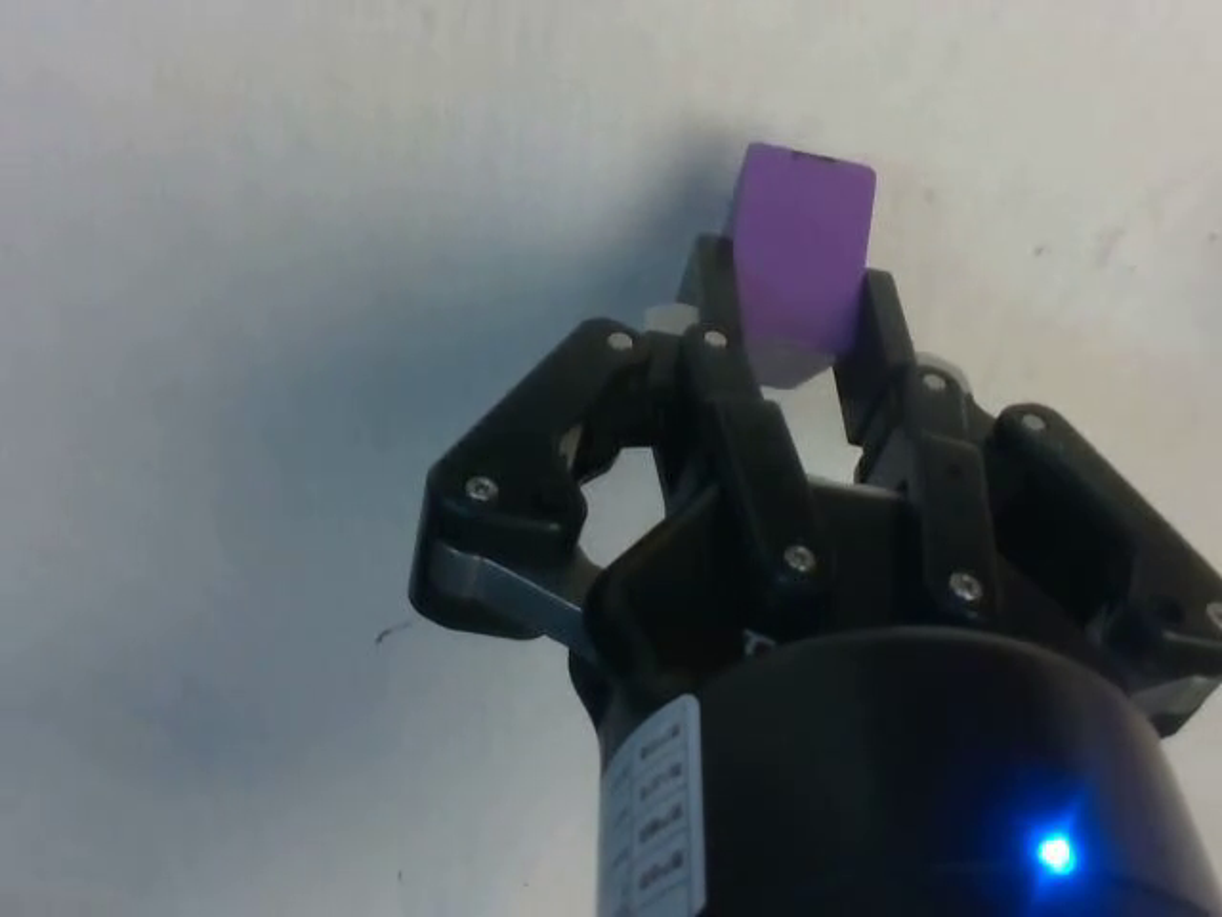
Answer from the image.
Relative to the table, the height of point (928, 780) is 7.9 inches.
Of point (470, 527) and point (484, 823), point (470, 527) is higher.
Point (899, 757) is 7.8 inches above the table.
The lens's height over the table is 10.6 inches.
